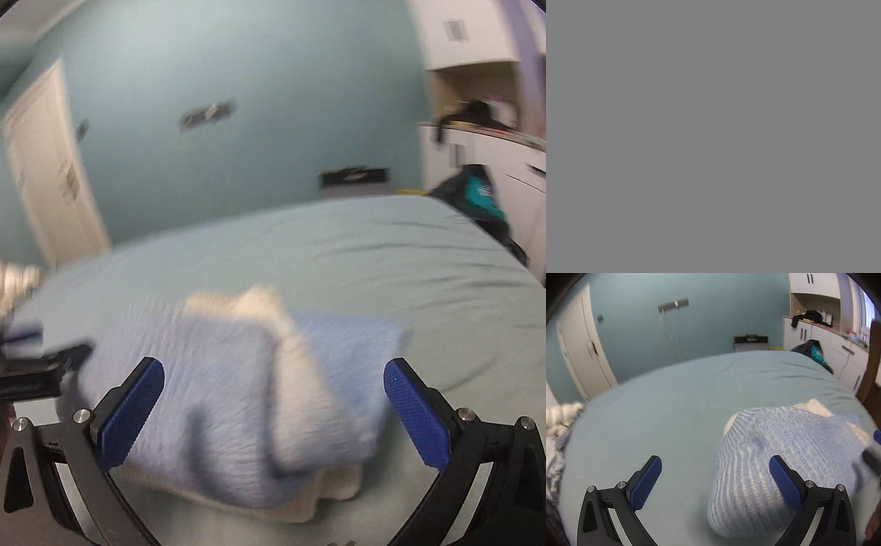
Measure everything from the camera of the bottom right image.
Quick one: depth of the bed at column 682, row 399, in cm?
Roughly 44.0 cm from the viewpoint.

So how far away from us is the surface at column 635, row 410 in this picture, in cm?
The surface at column 635, row 410 sits about 43.7 cm away.

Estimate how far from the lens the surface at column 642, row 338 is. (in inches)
Roughly 47.9 in.

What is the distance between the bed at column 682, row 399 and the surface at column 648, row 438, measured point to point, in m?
Best guess: 0.179 m.

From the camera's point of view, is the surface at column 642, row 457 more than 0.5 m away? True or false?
False

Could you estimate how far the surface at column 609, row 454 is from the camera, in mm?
305 mm.

